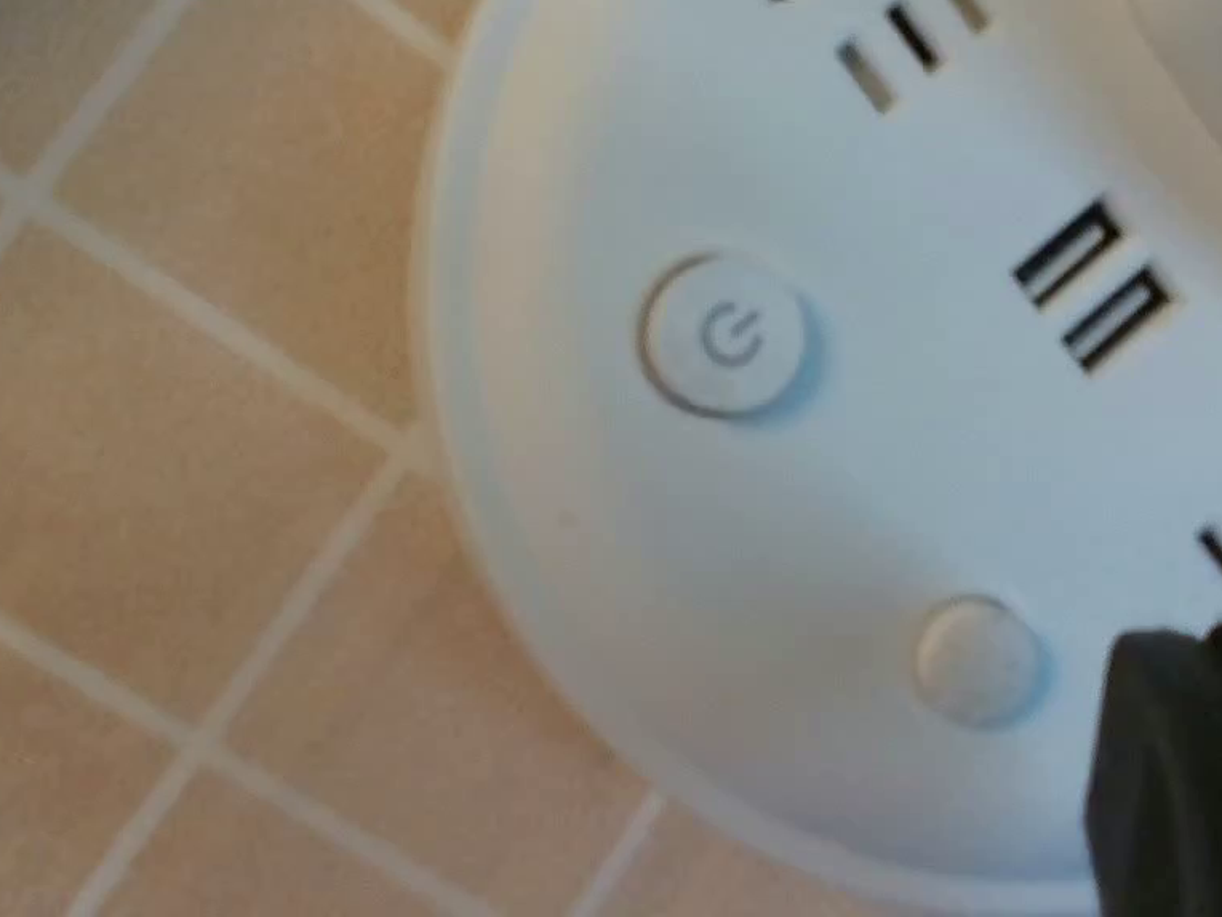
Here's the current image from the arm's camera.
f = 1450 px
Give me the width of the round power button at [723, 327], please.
1.6 cm
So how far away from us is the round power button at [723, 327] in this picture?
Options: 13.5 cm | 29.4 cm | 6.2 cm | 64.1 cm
13.5 cm
